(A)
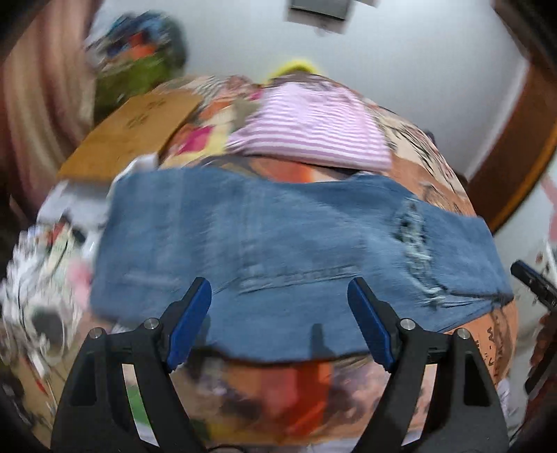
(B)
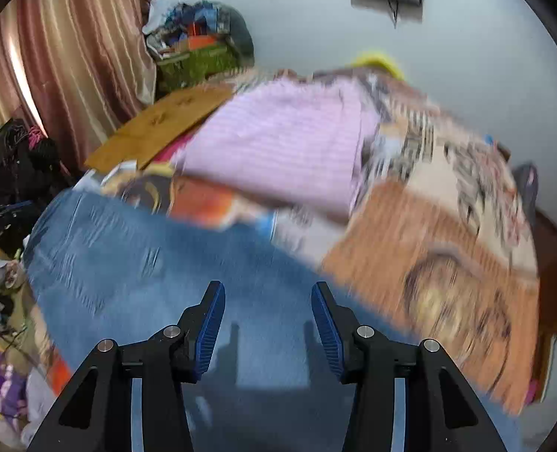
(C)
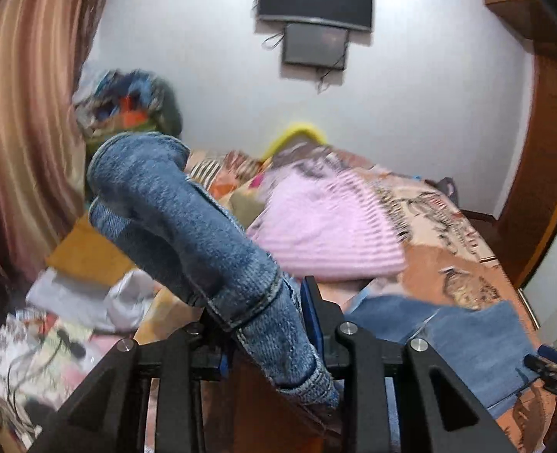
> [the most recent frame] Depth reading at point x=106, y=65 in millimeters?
1178
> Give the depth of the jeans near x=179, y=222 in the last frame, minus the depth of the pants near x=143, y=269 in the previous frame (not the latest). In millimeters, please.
-123
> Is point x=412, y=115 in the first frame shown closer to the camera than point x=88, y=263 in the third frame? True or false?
false
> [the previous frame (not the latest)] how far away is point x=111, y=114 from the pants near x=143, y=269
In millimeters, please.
1603
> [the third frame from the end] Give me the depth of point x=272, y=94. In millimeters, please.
381
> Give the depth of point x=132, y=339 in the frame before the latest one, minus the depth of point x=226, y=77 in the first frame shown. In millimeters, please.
-724
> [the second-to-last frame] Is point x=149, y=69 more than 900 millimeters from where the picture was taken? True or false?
true
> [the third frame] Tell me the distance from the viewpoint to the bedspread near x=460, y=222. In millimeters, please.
543
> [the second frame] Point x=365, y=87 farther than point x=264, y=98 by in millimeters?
175
